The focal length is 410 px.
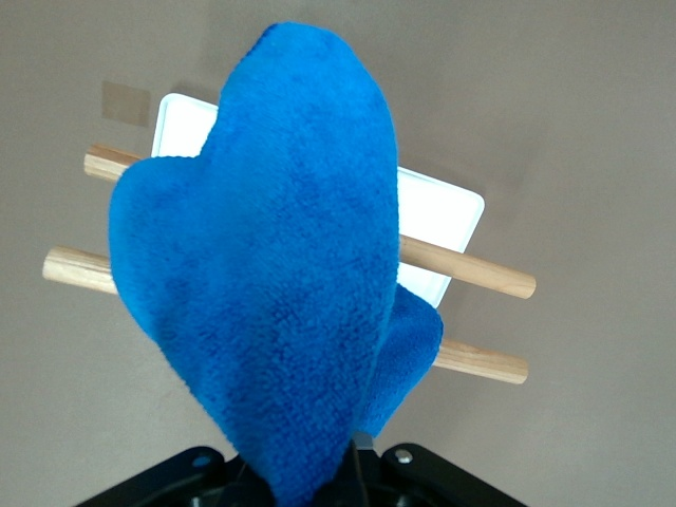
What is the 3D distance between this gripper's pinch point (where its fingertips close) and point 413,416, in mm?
264

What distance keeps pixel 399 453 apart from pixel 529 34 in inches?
11.27

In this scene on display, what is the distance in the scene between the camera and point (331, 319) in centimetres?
13.0

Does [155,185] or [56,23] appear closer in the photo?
[155,185]

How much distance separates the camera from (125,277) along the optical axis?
5.64 inches

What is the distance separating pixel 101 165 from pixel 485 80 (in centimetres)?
24.6

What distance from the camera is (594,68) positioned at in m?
0.288

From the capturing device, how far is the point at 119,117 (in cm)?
27.2

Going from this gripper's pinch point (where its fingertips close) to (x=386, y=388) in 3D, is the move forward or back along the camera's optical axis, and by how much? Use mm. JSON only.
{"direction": "forward", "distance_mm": 28}

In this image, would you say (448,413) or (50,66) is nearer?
(50,66)

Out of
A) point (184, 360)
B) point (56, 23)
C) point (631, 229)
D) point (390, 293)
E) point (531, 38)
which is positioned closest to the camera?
point (184, 360)

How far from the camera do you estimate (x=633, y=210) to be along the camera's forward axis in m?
0.334

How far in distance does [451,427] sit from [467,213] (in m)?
0.224

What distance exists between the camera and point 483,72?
0.926 ft

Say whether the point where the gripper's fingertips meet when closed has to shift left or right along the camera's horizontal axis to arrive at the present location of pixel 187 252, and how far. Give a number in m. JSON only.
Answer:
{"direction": "left", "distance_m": 0.042}

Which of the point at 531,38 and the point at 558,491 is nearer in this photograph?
the point at 531,38

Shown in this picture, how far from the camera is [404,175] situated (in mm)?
298

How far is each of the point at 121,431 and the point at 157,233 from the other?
31.8cm

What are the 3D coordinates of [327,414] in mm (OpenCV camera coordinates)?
(-3, 41, 107)

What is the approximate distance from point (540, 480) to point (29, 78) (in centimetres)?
58.6

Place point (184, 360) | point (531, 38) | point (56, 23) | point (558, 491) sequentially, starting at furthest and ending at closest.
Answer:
point (558, 491)
point (531, 38)
point (56, 23)
point (184, 360)

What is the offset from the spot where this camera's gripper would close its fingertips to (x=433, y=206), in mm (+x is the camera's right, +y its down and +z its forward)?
(80, -101, 146)

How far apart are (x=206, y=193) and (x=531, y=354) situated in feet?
1.138

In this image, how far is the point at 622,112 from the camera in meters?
0.302

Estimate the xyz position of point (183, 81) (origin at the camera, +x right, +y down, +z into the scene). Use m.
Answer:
(-0.104, -0.116, 0.267)

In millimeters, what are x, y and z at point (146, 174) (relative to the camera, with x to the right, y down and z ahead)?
(-72, -31, 150)

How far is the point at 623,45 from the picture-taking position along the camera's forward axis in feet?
0.932
